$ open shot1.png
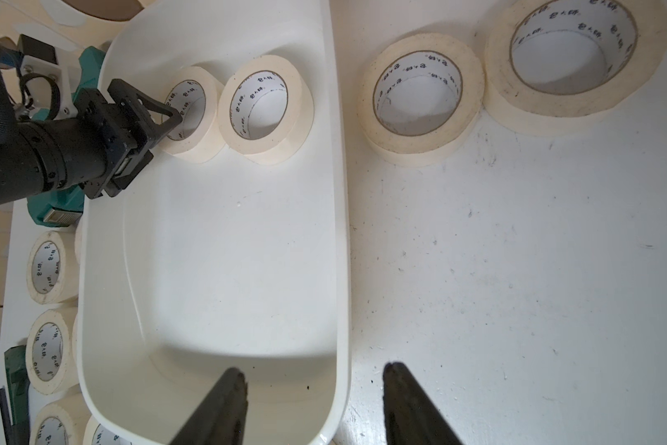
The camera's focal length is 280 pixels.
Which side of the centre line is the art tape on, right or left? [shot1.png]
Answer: Left
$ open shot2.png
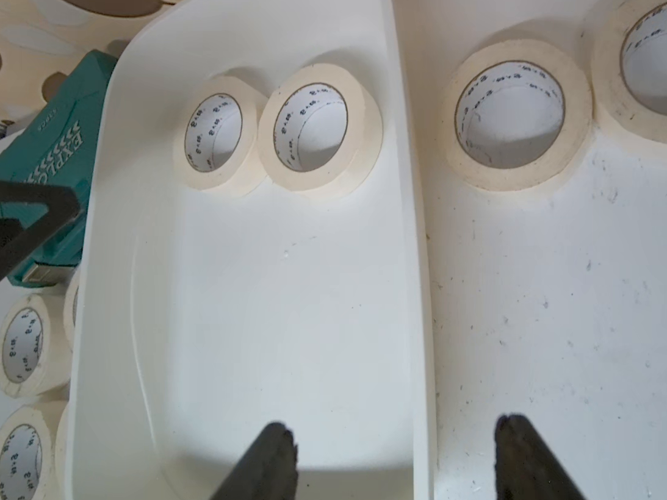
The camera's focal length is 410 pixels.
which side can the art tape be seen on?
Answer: Right
